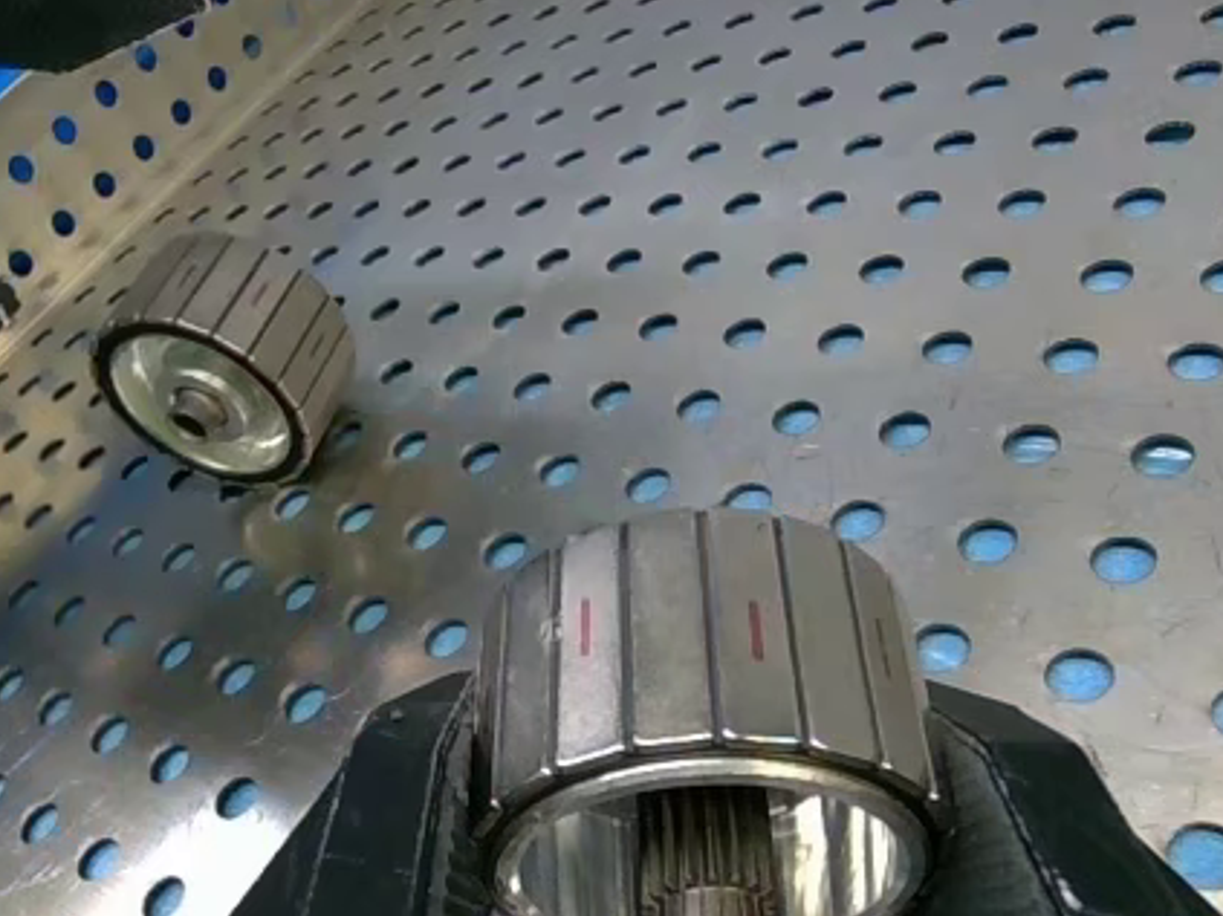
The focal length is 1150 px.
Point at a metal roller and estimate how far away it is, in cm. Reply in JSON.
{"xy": [732, 848], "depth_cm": 9.4}
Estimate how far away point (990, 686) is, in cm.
13.3
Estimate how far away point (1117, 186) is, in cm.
17.5
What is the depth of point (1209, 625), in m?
0.127
